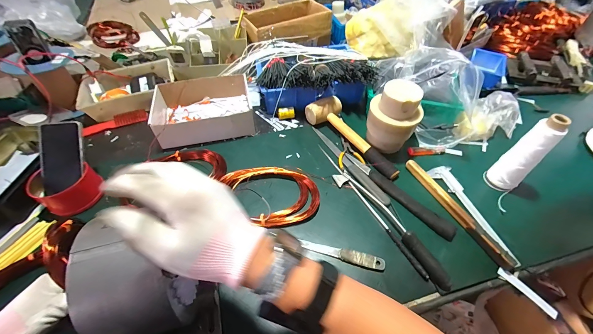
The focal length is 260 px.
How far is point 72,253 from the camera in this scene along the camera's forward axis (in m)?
0.27

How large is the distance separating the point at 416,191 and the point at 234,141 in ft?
1.48

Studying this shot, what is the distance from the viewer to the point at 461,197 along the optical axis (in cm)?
54.6

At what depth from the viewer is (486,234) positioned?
0.47m

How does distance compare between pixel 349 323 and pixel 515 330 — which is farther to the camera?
pixel 515 330

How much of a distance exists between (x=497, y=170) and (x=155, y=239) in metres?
0.66

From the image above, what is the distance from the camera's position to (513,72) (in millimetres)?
878

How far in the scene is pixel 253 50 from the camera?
2.620 ft

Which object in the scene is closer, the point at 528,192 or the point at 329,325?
the point at 329,325

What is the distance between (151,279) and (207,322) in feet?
0.46

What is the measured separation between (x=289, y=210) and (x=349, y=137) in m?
0.25

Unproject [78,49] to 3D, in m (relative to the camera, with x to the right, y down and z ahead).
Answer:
(-0.712, -0.383, 0.843)

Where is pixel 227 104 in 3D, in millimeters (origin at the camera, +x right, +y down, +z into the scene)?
(-205, -187, 766)

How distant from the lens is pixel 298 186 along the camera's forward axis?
1.842ft

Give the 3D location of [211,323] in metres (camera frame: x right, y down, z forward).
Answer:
(-0.124, 0.228, 0.376)

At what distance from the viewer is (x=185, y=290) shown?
12.64 inches

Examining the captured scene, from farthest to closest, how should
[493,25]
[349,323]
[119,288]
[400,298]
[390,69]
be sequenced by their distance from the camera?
[493,25] > [390,69] > [400,298] > [119,288] > [349,323]

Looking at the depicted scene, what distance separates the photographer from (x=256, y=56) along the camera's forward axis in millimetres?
803

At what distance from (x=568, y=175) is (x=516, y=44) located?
0.61m

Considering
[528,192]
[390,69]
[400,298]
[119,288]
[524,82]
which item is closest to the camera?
[119,288]

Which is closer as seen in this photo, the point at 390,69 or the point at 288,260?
the point at 288,260

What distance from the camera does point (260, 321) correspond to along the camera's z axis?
416 mm

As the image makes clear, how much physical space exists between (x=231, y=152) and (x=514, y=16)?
4.236 ft
